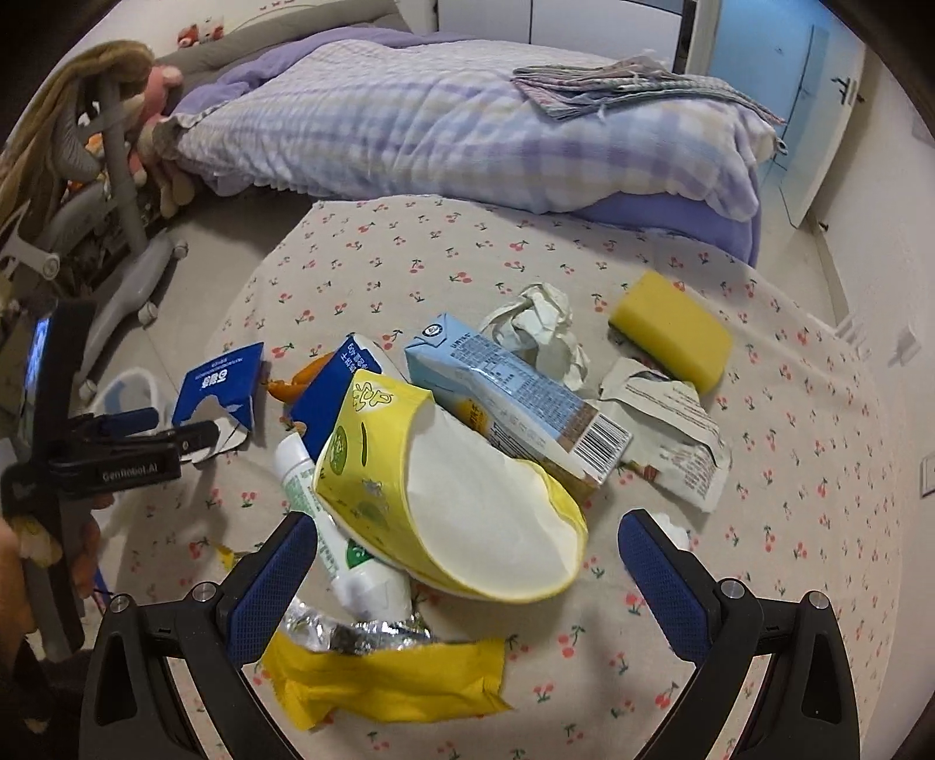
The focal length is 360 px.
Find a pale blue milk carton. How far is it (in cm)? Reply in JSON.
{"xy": [508, 398], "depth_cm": 16.4}
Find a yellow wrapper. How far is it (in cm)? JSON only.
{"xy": [385, 678], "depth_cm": 12.4}
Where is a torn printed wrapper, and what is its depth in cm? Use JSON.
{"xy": [671, 432], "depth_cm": 19.1}
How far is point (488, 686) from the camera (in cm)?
12.7
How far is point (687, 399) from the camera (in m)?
0.205
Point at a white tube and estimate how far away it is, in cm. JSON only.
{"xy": [339, 526], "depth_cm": 15.2}
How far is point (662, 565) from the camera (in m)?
0.077
